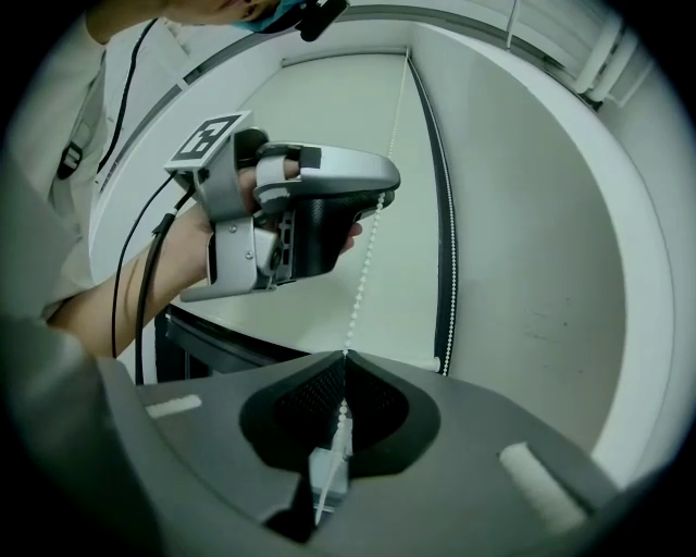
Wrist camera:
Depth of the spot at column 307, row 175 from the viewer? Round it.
approx. 11 centimeters
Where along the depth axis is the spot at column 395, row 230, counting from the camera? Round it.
approx. 27 centimeters
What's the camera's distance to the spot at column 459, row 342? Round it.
approx. 21 centimeters
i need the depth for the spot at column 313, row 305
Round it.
approx. 26 centimeters
